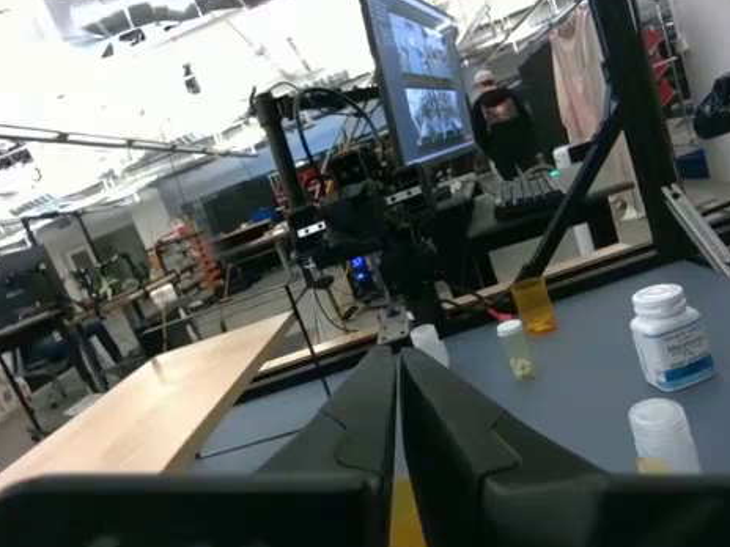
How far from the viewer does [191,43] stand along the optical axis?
3834mm

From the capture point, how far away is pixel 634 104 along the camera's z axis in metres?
0.680

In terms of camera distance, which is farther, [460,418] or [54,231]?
[54,231]

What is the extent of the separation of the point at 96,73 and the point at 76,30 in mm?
544

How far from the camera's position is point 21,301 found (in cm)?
346.3

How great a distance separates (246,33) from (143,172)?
1.352 metres

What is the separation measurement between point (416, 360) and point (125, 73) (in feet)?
14.739

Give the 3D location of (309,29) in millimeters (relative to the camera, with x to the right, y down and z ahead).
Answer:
(-426, -1862, 3873)

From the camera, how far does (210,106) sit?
396.1 cm

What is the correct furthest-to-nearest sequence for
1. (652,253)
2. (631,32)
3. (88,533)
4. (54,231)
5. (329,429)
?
(54,231), (652,253), (631,32), (329,429), (88,533)

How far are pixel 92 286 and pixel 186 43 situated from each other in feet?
6.463

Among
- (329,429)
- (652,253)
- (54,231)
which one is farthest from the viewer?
(54,231)

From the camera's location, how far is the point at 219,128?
13.123 feet

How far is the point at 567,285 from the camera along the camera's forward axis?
72.1cm

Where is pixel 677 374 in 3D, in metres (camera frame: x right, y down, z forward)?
(0.268, 0.087, 0.441)

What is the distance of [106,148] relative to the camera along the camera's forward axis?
3.953 metres

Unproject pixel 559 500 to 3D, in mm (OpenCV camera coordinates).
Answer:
(16, 19, 43)

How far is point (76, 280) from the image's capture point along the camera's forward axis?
3.678 meters

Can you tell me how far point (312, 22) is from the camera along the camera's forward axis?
3.860m

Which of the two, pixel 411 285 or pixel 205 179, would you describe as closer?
pixel 411 285

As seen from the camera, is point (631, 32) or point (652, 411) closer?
point (652, 411)

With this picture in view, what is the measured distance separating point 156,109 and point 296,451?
442.2 centimetres

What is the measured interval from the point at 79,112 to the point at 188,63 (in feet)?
2.968
